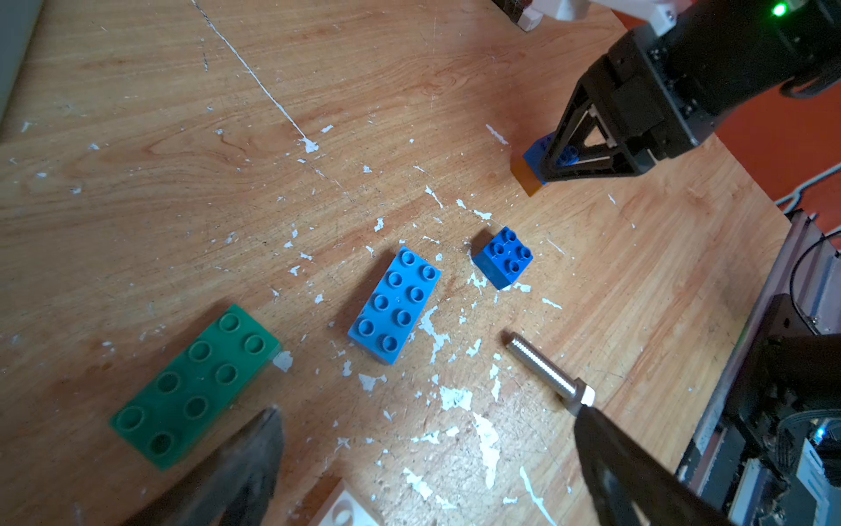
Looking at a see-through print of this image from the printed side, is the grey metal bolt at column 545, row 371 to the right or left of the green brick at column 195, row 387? right
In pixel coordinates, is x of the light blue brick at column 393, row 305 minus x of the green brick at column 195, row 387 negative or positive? positive
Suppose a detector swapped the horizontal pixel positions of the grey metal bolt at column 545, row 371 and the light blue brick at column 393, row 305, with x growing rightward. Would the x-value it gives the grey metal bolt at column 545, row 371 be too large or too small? too small
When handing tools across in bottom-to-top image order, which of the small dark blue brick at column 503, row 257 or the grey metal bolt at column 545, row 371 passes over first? the grey metal bolt
